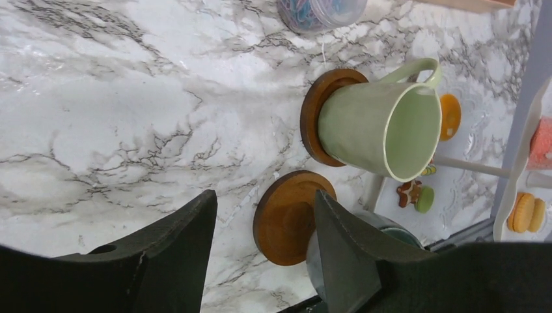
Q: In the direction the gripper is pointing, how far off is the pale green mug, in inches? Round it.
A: Roughly 4 inches.
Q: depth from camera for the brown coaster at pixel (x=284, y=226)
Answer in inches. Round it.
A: Roughly 12 inches.
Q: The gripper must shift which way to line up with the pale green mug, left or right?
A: Right.
